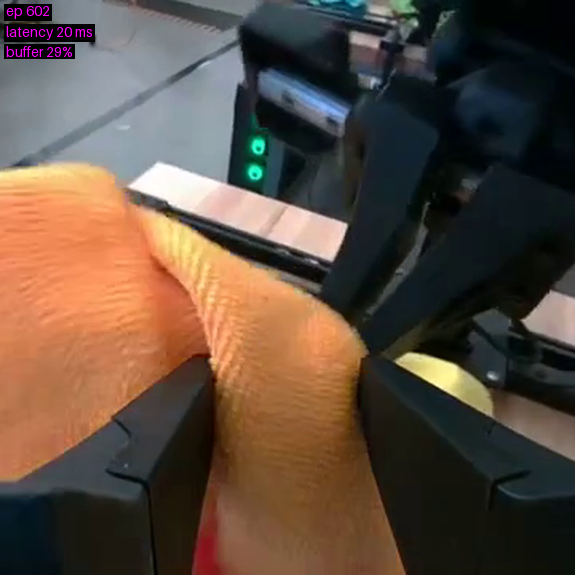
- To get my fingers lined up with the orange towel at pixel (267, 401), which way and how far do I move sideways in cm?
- Left: 0.6 centimetres
